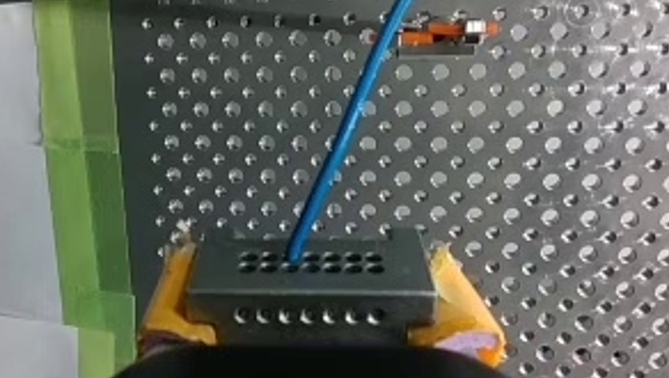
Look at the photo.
[request] How far back from the lens is point (335, 101)?
a) 0.815 metres
b) 0.393 metres
[reply] b
[request] Range to point (562, 8)?
a) 0.364 metres
b) 0.245 metres
[reply] a
[request] please estimate depth for point (477, 189)
a) 0.391 metres
b) 2.311 metres
c) 1.278 metres
d) 0.707 metres
[reply] a
[request] Is the gap between the camera and point (28, 65) smaller than 0.2 metres?
a) No
b) Yes
[reply] a
[request] Is point (365, 19) nearer than 0.65 metres to the camera or not?
a) No
b) Yes
[reply] b
[request] Need depth of point (182, 225) from the camera.
a) 0.298 metres
b) 0.421 metres
[reply] b
